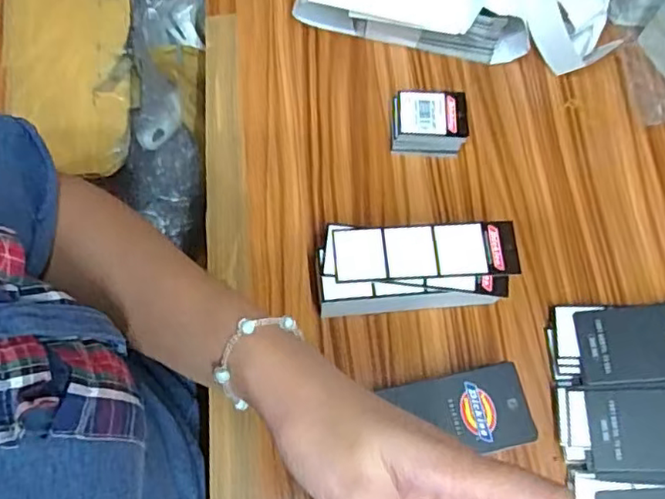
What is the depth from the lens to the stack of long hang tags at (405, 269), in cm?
40.0
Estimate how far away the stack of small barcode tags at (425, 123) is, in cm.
44.7
